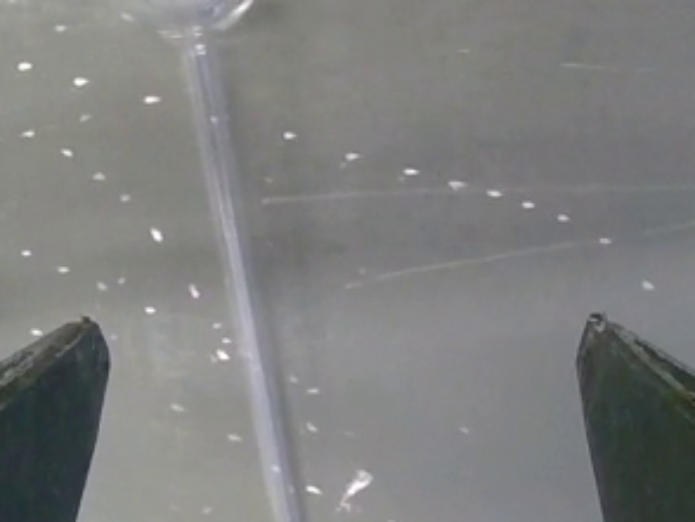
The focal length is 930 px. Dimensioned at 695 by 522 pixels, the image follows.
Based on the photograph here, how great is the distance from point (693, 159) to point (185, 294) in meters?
0.12

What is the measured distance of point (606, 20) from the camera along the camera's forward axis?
195 millimetres

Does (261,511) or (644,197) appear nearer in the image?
(644,197)

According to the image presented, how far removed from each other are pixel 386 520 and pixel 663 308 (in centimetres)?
8.8

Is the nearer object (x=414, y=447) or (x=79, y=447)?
(x=79, y=447)

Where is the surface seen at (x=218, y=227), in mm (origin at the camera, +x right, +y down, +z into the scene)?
(-29, -8, 210)

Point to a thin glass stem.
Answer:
(228, 244)

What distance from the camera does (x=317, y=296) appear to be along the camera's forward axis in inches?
8.54

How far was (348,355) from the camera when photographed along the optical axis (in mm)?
223

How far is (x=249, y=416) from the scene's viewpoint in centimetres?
22.8

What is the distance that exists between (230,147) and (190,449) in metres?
0.08

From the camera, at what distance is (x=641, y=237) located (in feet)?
0.70

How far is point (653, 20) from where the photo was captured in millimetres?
195

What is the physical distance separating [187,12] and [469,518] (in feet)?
0.47

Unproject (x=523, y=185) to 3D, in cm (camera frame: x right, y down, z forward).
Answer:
(4.0, -1.7, 20.8)

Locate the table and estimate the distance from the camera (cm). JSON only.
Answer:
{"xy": [601, 124], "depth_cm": 20.3}

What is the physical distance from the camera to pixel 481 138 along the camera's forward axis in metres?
0.20

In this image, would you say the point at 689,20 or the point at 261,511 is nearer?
the point at 689,20

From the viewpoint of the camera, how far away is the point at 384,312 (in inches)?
8.61
